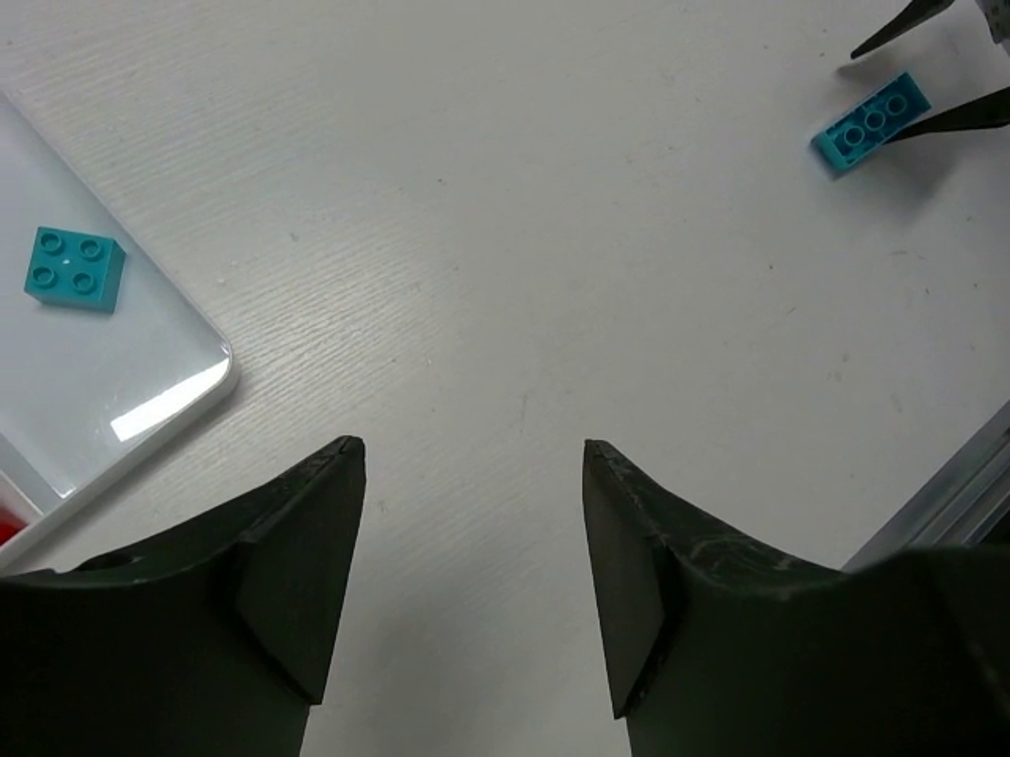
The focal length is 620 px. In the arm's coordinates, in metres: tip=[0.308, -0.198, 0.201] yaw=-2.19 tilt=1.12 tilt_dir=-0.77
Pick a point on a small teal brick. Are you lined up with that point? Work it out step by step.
Small teal brick: at (74, 272)
Where the gripper would land, going straight down: (378, 488)
Error right in the image ≈ -0.146 m
Error up in the image ≈ 0.094 m
Image right, in the arm's axes = (cos(yaw), sin(yaw)) = (cos(-2.19), sin(-2.19)) = (-0.580, -0.814)
Image up, in the arm's axes = (-sin(yaw), cos(yaw)) = (0.814, -0.580)
Move = error right · image right + error up · image up = -0.146 · (-0.580, -0.814) + 0.094 · (0.814, -0.580) = (0.161, 0.064) m
Goal = tip + move = (0.308, -0.198) + (0.161, 0.064) = (0.469, -0.134) m
Length of the move = √(0.161² + 0.064²) = 0.173 m
Lined up (within 0.02 m)? 0.173 ≥ 0.02, so no
